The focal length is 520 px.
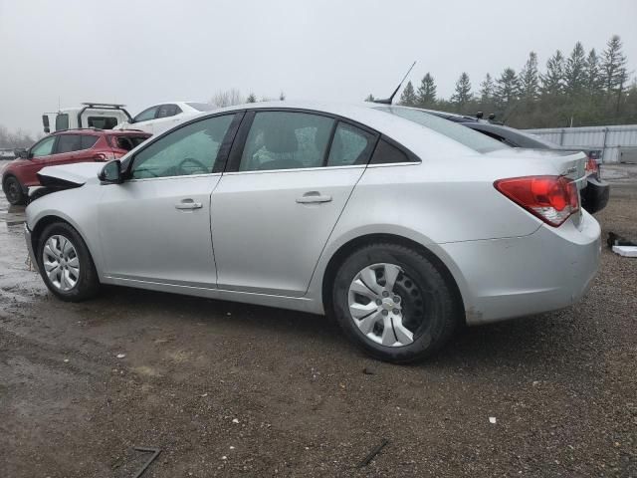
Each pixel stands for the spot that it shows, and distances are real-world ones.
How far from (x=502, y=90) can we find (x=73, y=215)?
72876 millimetres

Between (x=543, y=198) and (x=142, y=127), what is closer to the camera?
(x=543, y=198)

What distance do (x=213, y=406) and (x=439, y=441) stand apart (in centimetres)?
113

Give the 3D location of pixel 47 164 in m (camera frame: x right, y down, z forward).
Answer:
(-5.74, -1.57, 11.09)

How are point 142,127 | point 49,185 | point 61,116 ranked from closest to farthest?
point 49,185 < point 142,127 < point 61,116

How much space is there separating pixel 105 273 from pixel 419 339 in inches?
101

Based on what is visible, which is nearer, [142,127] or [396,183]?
[396,183]

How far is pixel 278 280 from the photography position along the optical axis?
3371 millimetres

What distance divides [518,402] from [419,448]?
68 cm

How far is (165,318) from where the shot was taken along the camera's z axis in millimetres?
4008

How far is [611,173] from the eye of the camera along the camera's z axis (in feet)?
62.5

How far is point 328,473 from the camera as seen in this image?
2.15m

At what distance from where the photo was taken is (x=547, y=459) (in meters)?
2.20

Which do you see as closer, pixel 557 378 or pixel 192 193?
pixel 557 378

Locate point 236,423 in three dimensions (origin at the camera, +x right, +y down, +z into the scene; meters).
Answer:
(-0.40, 0.89, 2.53)

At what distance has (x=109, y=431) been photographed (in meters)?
2.47

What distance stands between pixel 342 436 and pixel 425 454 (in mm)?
379

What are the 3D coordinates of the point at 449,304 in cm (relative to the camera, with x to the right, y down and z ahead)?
(71, 36, 286)

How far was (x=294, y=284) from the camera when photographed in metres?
3.32

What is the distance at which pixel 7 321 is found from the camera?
13.0ft

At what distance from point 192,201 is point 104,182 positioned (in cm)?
102

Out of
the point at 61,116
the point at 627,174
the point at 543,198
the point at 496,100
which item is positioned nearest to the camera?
the point at 543,198

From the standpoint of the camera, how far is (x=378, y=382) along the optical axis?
2.90 meters
